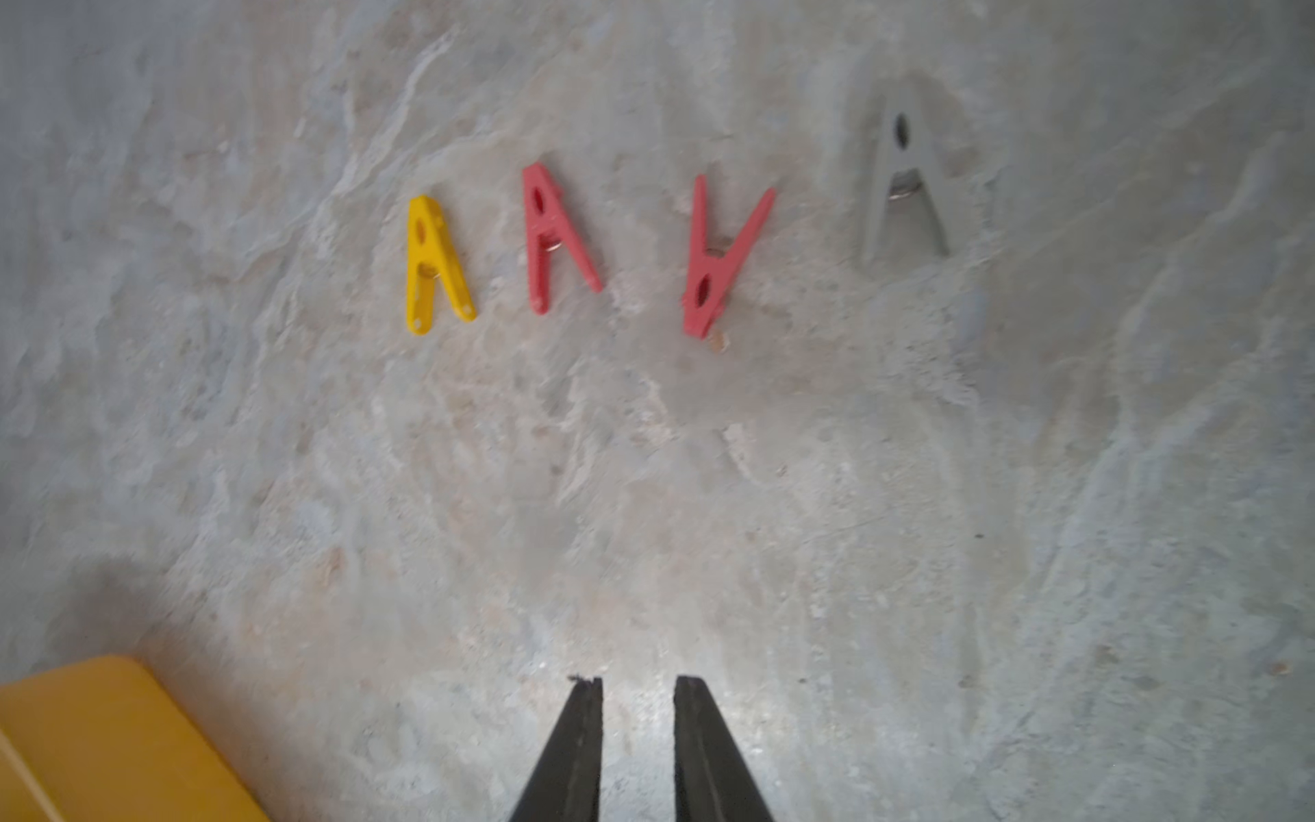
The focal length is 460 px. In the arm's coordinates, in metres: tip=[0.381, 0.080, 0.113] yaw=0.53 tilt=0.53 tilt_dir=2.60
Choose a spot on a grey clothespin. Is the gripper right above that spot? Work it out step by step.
Grey clothespin: at (906, 155)
Where the gripper would land: (706, 567)
Error right in the picture ≈ 0.070 m
Error up in the picture ≈ 0.139 m
Picture right, in the arm's axes = (cos(yaw), sin(yaw)) = (cos(0.53), sin(0.53)) = (0.863, 0.506)
Picture up, in the arm's axes = (-sin(yaw), cos(yaw)) = (-0.506, 0.863)
Move = error right × picture right + error up × picture up = 0.070 × (0.863, 0.506) + 0.139 × (-0.506, 0.863) = (-0.010, 0.155) m
New position = tip + move = (0.381, 0.080) + (-0.010, 0.155) = (0.371, 0.235) m
Length of the move = √((-0.010)² + 0.155²) = 0.155 m
Lined up (within 0.02 m)? 0.155 ≥ 0.02, so no
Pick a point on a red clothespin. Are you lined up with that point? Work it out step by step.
Red clothespin: at (709, 278)
Where the gripper would land: (706, 567)
Error right in the picture ≈ 0.004 m
Error up in the picture ≈ 0.107 m
Picture right, in the arm's axes = (cos(yaw), sin(yaw)) = (cos(0.53), sin(0.53)) = (0.863, 0.506)
Picture up, in the arm's axes = (-sin(yaw), cos(yaw)) = (-0.506, 0.863)
Move = error right × picture right + error up × picture up = 0.004 × (0.863, 0.506) + 0.107 × (-0.506, 0.863) = (-0.051, 0.094) m
New position = tip + move = (0.381, 0.080) + (-0.051, 0.094) = (0.330, 0.174) m
Length of the move = √((-0.051)² + 0.094²) = 0.107 m
Lined up (within 0.02 m)? 0.107 ≥ 0.02, so no
